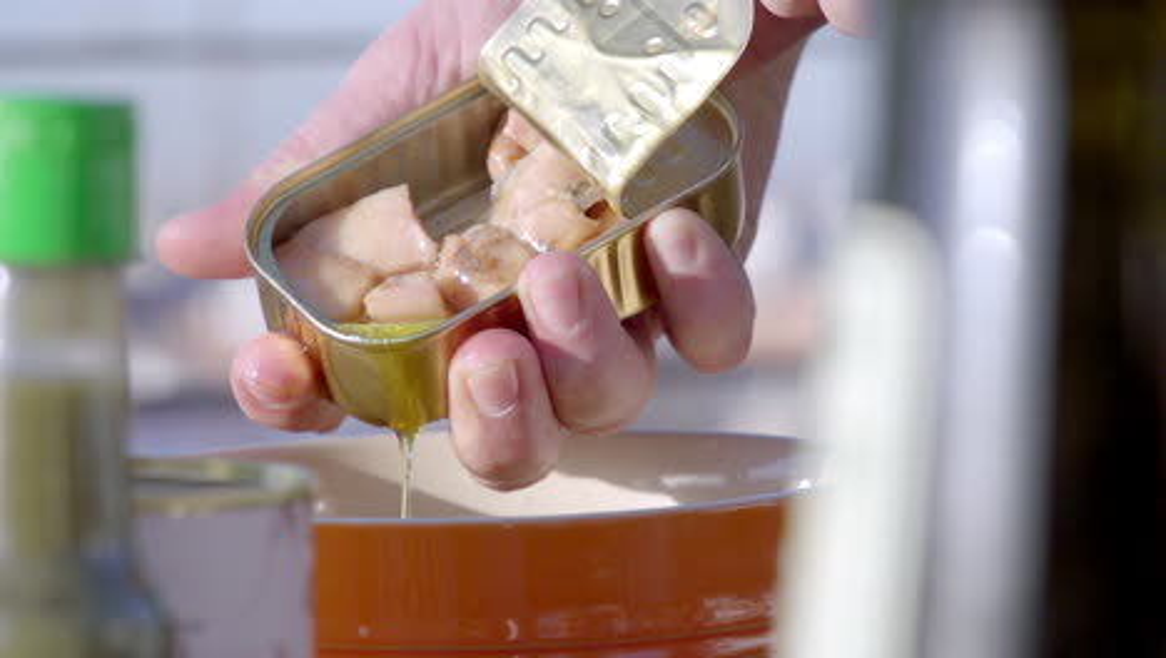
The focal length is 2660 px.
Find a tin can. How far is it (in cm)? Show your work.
Location: (457, 205)
Opposite edges: (262, 305), (736, 155)
Span in the image = √((736 - 262)² + (305 - 155)²) = 497 px
True span ≈ 10.3 cm
Depth = focal length · true span / span in the image = 2660 · 10.3 / 497 = 55.1 cm
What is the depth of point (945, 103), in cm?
32.3
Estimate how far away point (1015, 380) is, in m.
0.319
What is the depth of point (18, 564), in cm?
32.7
